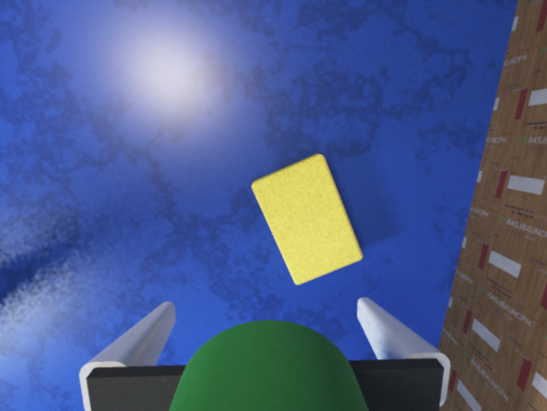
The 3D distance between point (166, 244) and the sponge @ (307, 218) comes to 13.6 cm.
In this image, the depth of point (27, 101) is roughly 25.6 cm.
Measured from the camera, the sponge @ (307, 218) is 25.4 cm away.
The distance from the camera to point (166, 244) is 28.4 cm.
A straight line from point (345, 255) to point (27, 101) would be 30.1 cm long.
